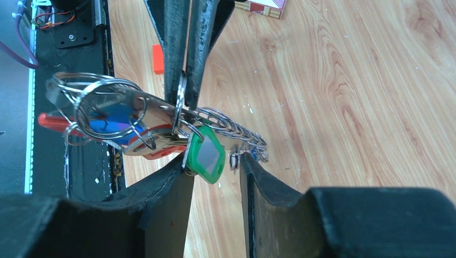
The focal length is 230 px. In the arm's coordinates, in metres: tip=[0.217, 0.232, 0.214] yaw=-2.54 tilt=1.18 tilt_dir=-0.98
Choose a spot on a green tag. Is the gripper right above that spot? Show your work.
Green tag: at (205, 162)
Going straight down, the gripper lands at: (216, 155)
Offset right in the image ~ -0.005 m
Offset up in the image ~ -0.010 m
Image right, in the arm's axes = (cos(yaw), sin(yaw)) = (cos(-2.54), sin(-2.54)) = (-0.824, -0.566)
Image up, in the arm's axes = (-sin(yaw), cos(yaw)) = (0.566, -0.824)
Move = offset right * image right + offset up * image up = -0.005 * (-0.824, -0.566) + (-0.010) * (0.566, -0.824) = (-0.002, 0.011) m
Goal = tip + move = (0.217, 0.232) + (-0.002, 0.011) = (0.215, 0.243) m
Distance to move = sqrt((-0.002)**2 + 0.011**2) = 0.011 m
Lined up (within 0.02 m)? 0.011 < 0.02, so yes
